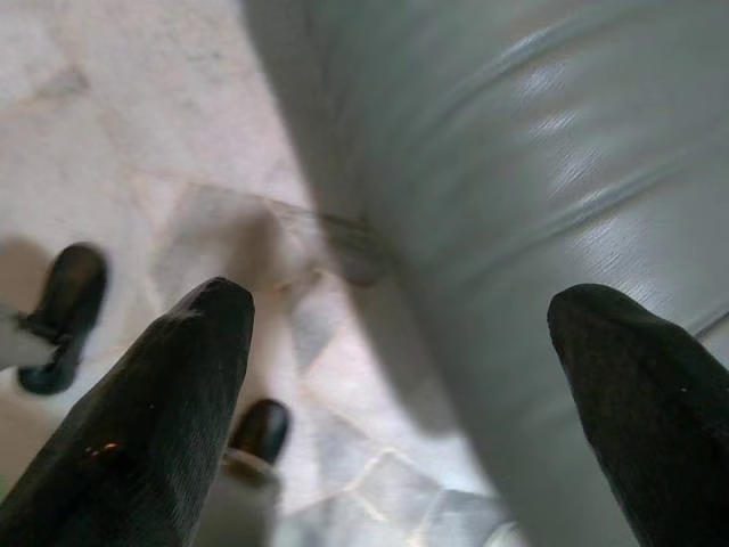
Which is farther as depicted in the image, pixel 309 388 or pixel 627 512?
pixel 309 388

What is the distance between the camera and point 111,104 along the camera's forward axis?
24.63 inches

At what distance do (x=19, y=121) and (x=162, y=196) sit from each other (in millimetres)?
210

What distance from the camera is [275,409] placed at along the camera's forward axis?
617 millimetres

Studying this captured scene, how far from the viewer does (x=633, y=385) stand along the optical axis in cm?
7.2

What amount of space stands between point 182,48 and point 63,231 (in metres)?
0.297

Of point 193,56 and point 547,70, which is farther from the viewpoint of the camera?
point 193,56

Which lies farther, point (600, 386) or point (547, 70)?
point (547, 70)

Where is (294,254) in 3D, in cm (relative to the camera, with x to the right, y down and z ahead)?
(-9.7, -2.1, 63.8)

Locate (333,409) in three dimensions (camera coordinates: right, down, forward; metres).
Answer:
(-0.044, 0.192, 0.637)

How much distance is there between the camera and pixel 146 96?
63.0 cm

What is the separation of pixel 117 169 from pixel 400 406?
502 millimetres

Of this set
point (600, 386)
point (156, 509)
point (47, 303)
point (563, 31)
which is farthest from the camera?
point (47, 303)

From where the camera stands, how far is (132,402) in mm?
60

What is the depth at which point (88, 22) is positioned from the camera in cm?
63.0

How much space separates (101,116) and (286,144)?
0.249 m

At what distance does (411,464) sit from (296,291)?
28.9 centimetres

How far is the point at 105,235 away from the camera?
2.018 ft

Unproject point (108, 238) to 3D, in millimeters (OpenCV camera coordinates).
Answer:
(-342, -42, 615)

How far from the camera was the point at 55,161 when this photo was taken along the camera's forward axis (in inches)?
24.21

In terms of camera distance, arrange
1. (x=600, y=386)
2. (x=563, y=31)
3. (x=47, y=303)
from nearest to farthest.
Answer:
1. (x=600, y=386)
2. (x=563, y=31)
3. (x=47, y=303)

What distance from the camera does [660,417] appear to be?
0.067 m

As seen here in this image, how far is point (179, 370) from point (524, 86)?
0.199 meters
